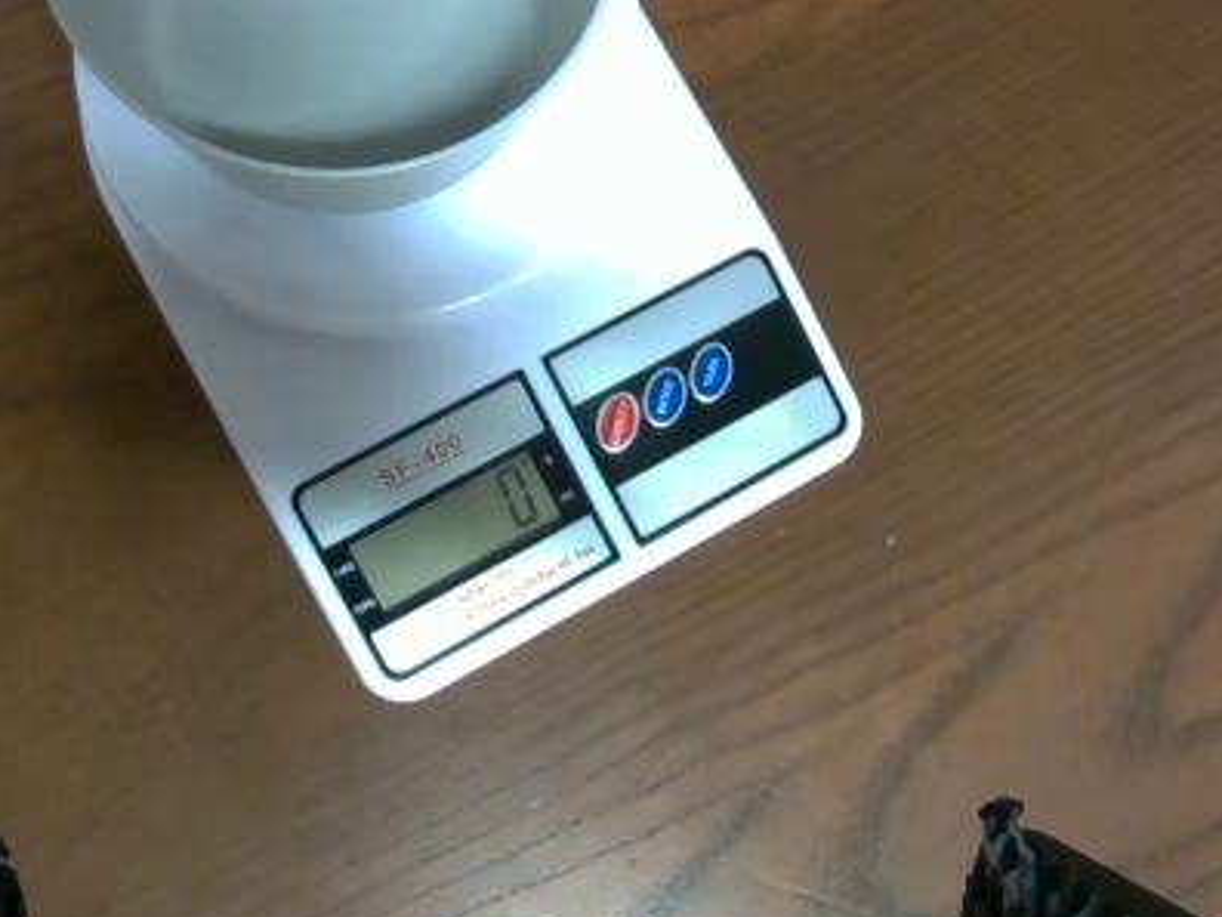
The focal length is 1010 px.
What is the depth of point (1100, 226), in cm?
30.1
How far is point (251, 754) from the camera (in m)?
0.263
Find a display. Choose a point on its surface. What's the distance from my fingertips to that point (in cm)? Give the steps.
Where the fingertips would meet: pixel (486, 885), depth ≈ 9.5 cm
Display: pixel (498, 510), depth ≈ 25.8 cm
Ahead = object depth − fingertip depth = 25.8 − 9.5 = 16.3 cm
Right of the fingertips ≈ 0.1 cm
Down from the fingertips ≈ -3.9 cm
Straight-line distance = √(ahead² + right² + down²) = √(16.3² + 0.1² + (-3.9)²) = 16.8 cm
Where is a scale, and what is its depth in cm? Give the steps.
Location: (519, 372)
Edge pixels: (212, 399), (710, 133)
Size in pixels = √((710 − 212)² + (399 − 133)²) = 565 px
Physical size ≈ 15.0 cm
Distance = focal length × physical size ÷ size in pixels = 1010 × 15.0 ÷ 565 = 26.8 cm
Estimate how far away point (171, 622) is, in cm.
26.5
